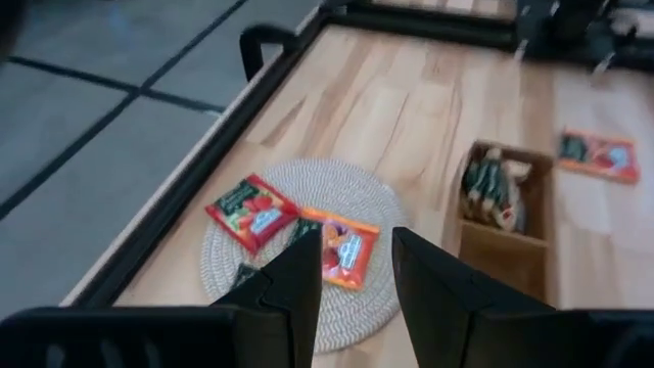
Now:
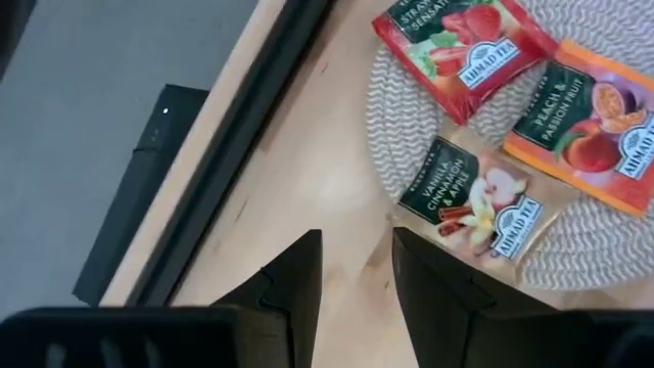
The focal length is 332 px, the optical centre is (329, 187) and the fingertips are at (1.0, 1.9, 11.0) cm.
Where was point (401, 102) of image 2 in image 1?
[221, 247]
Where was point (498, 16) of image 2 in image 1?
[271, 200]
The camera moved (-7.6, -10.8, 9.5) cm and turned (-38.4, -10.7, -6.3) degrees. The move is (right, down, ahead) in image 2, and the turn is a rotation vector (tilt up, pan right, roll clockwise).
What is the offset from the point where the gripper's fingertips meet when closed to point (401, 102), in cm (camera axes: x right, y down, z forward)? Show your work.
Same point in image 1: (221, 247)
Lens distortion: small
Corrected for the turn = (221, 247) rotated by (38.4, 10.7, 6.3) degrees = (287, 1)
Parallax in x = 287 - 401 = -114 px
Pixels from centre = 287 - 329 = -42 px
Depth = (focal length * move right - pixels from centre * move ahead) / parallax = (332 * (-7.6) - (-42) * 9.5) / (-114) = (-2523.2 - (-399)) / (-114) = -2124.2 / (-114) = 18.6 cm
Right of the camera = (x - centre x) * depth / focal length = (401 - 329) * 18.6 / 332 = 4.0 cm
Down from the camera = (y - centre y) * depth / focal length = (102 - 187) * 18.6 / 332 = -4.8 cm
Offset = (right, down, depth) - fingertips = (4.0, -4.8, 18.6) - (1.0, 1.9, 11.0) = (3.0, -6.7, 7.6) cm
Between the fingers? no
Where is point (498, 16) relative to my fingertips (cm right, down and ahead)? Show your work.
Same point in image 1: (271, 200)
Lens distortion: small
Corrected for the turn = (271, 200) rotated by (38.4, 10.7, 6.3) degrees = (343, -59)
Parallax in x = 343 - 498 = -155 px
Pixels from centre = 343 - 329 = 14 px
Depth = (focal length * move right - pixels from centre * move ahead) / parallax = (332 * (-7.6) - 14 * 9.5) / (-155) = (-2523.2 - 133) / (-155) = -2656.2 / (-155) = 17.1 cm
Right of the camera = (x - centre x) * depth / focal length = (498 - 329) * 17.1 / 332 = 8.7 cm
Down from the camera = (y - centre y) * depth / focal length = (16 - 187) * 17.1 / 332 = -8.8 cm
Offset = (right, down, depth) - fingertips = (8.7, -8.8, 17.1) - (1.0, 1.9, 11.0) = (7.7, -10.7, 6.1) cm
Between the fingers? no
